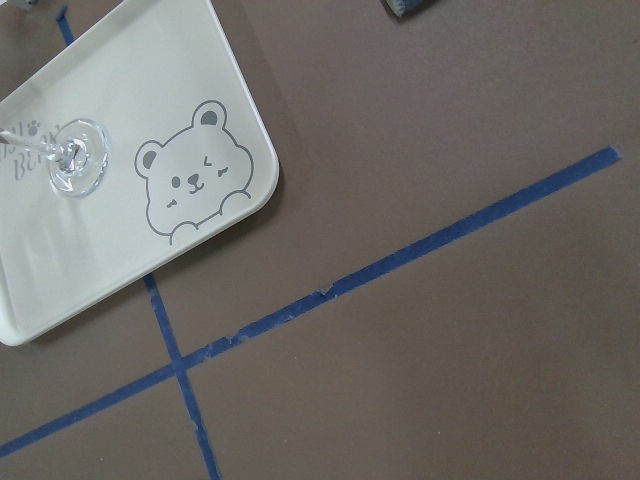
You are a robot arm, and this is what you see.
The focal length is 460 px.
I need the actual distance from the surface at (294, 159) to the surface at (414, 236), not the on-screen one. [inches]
~4.1 inches
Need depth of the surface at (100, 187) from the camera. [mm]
~397 millimetres
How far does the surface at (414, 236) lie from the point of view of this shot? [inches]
~11.7 inches
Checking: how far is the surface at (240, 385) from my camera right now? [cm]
~33.3 centimetres
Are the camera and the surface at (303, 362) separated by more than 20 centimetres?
yes
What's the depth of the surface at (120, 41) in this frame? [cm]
~40.4 centimetres
